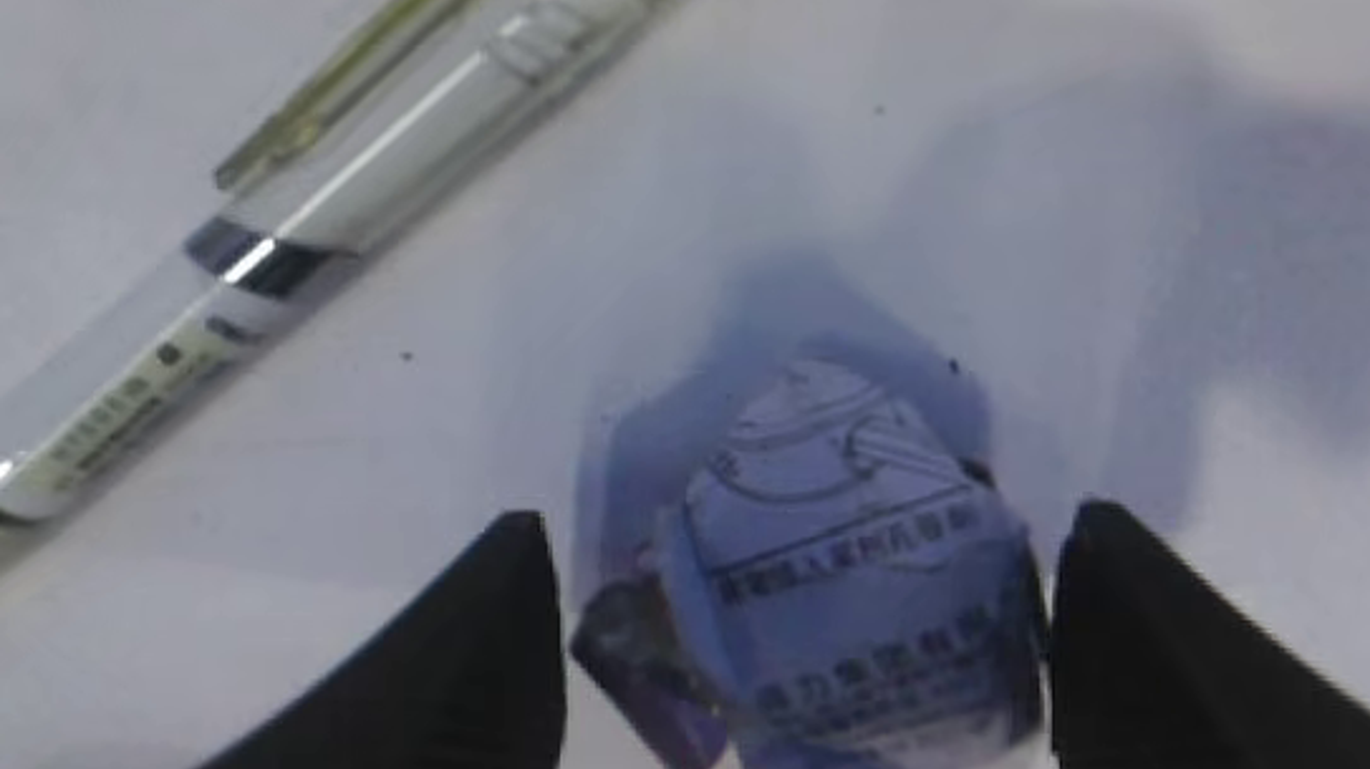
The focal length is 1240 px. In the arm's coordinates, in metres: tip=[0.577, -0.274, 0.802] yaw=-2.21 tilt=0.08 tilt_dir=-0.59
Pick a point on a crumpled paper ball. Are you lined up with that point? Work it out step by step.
Crumpled paper ball: pixel (848, 644)
Going straight down, the gripper lands at: (800, 542)
Error right in the picture ~ 0.004 m
Error up in the picture ~ -0.002 m
Picture right, in the arm's axes = (cos(yaw), sin(yaw)) = (cos(-2.21), sin(-2.21)) = (-0.597, -0.803)
Picture up, in the arm's axes = (-sin(yaw), cos(yaw)) = (0.803, -0.597)
Move = error right * picture right + error up * picture up = 0.004 * (-0.597, -0.803) + (-0.002) * (0.803, -0.597) = (-0.004, -0.002) m
Target = tip + move = (0.577, -0.274) + (-0.004, -0.002) = (0.573, -0.276) m
Distance to move = sqrt((-0.004)**2 + (-0.002)**2) = 0.004 m
Lined up (within 0.02 m)? 0.004 < 0.02, so yes
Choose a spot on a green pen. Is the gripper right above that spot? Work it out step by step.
Green pen: pixel (382, 167)
Going straight down, the gripper lands at: (800, 542)
Error right in the picture ~ -0.037 m
Error up in the picture ~ 0.037 m
Picture right, in the arm's axes = (cos(yaw), sin(yaw)) = (cos(-2.21), sin(-2.21)) = (-0.597, -0.803)
Picture up, in the arm's axes = (-sin(yaw), cos(yaw)) = (0.803, -0.597)
Move = error right * picture right + error up * picture up = -0.037 * (-0.597, -0.803) + 0.037 * (0.803, -0.597) = (0.052, 0.008) m
Target = tip + move = (0.577, -0.274) + (0.052, 0.008) = (0.629, -0.266) m
Distance to move = sqrt(0.052**2 + 0.008**2) = 0.053 m
Lined up (within 0.02 m)? 0.053 >= 0.02, so no
